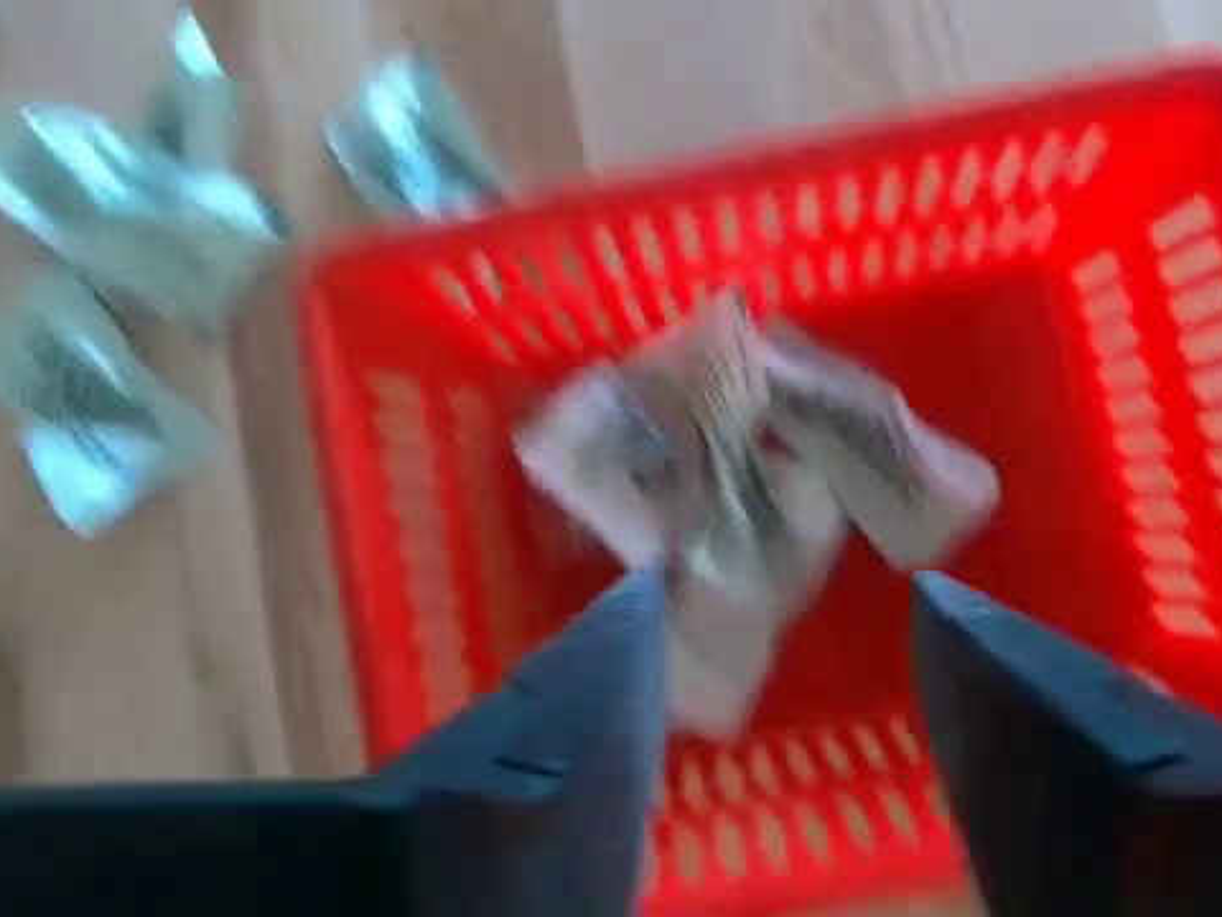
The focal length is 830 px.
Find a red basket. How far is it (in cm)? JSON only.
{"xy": [1037, 245], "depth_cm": 16.7}
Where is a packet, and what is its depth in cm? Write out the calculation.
Pixel: (113, 434)
Edges: (23, 450), (131, 354)
Apparent size = √((131 - 23)² + (450 - 354)²) = 144 px
Real size ≈ 3.1 cm
Distance from the camera = focal length × real size / apparent size = 830 × 3.1 / 144 = 17.9 cm
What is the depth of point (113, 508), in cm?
18.1
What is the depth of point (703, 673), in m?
0.160
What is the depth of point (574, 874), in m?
0.063
